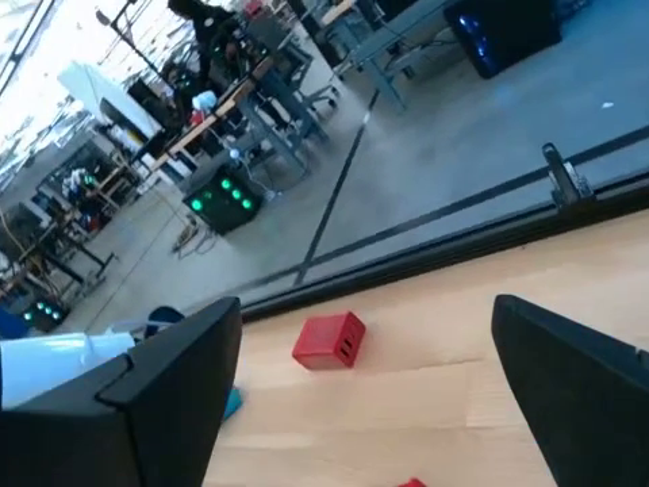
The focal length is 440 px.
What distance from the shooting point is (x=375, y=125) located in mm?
3359

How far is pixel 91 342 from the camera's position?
0.561 m

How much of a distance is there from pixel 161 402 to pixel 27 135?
5468 millimetres

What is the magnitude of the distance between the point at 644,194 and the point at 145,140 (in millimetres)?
4456

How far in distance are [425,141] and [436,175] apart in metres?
0.441

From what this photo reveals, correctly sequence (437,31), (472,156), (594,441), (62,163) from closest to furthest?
(594,441), (472,156), (437,31), (62,163)

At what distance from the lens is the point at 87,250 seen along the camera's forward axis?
5167 mm

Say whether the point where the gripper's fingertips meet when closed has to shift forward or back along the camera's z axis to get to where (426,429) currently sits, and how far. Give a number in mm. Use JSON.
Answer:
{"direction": "forward", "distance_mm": 185}

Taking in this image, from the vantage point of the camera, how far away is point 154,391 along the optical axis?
6.6cm

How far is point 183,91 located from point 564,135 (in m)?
2.918

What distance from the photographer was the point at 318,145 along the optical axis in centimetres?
395.1

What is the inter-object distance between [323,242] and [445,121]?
1.033 meters

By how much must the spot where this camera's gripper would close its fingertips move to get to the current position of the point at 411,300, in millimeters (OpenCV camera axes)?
(66, 34, 283)

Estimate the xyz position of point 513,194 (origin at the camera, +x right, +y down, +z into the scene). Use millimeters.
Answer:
(756, -198, 1739)

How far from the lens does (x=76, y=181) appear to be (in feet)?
15.904

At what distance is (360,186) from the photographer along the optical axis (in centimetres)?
279.9

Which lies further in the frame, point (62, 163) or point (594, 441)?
point (62, 163)

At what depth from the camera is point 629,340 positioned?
24.5cm

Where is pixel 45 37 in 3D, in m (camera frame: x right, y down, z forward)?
(-2.717, -2.008, 4.253)

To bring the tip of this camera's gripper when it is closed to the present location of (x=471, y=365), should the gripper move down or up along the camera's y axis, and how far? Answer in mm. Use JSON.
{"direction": "down", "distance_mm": 68}

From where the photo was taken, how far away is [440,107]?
9.166 ft

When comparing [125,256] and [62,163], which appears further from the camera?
[125,256]

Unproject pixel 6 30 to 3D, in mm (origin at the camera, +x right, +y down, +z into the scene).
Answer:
(-2983, -1996, 4099)

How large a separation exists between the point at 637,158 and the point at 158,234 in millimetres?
4968

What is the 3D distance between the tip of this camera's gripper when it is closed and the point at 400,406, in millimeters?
239

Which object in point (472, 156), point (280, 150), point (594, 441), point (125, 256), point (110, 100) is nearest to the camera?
point (594, 441)

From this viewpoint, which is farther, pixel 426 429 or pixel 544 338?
pixel 426 429
